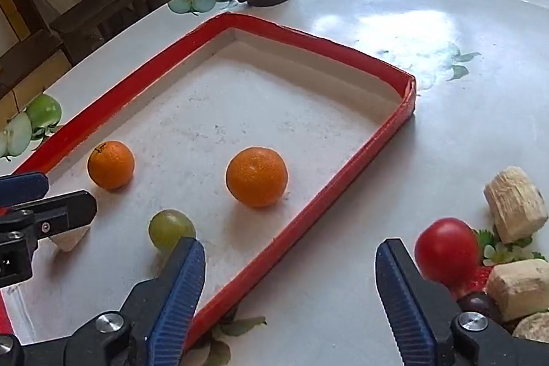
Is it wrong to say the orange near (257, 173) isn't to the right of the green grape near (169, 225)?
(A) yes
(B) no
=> A
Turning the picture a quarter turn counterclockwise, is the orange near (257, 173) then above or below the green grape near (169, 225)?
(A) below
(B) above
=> B
